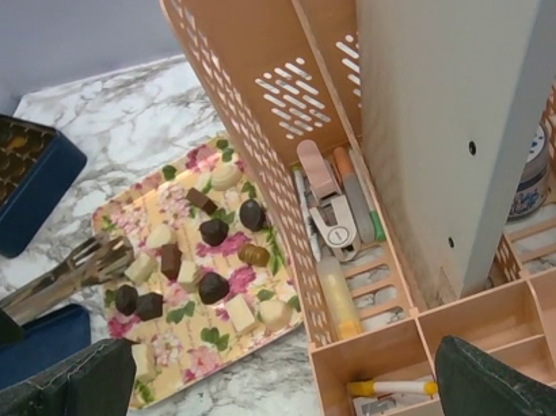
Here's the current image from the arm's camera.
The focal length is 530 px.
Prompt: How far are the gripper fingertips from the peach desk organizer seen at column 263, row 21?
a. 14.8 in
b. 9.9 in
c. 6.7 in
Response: a. 14.8 in

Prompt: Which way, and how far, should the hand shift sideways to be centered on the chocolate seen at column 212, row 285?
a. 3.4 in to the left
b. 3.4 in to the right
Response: a. 3.4 in to the left

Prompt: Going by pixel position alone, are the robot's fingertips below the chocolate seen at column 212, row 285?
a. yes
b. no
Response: a. yes

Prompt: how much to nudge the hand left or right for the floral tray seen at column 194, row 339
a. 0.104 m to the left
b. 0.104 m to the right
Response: a. 0.104 m to the left

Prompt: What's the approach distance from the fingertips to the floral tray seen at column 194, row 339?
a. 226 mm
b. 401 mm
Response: a. 226 mm

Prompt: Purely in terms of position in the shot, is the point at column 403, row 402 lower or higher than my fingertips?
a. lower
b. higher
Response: a. lower

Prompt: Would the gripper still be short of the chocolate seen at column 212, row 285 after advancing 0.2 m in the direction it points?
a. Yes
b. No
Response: a. Yes

